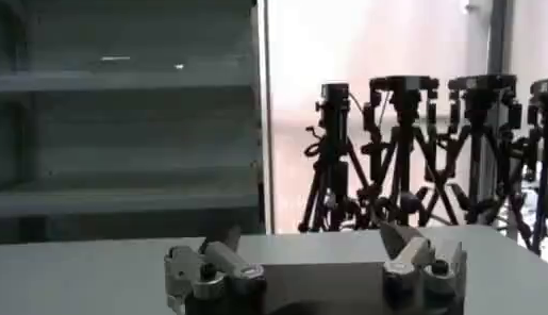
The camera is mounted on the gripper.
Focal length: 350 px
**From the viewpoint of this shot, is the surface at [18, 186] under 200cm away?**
yes

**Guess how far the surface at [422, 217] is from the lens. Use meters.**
about 1.27m

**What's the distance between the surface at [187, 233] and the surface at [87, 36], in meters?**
about 0.85m

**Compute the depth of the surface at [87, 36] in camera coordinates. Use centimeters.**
about 142cm

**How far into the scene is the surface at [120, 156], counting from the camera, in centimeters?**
about 143cm

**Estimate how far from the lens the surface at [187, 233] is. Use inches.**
about 56in

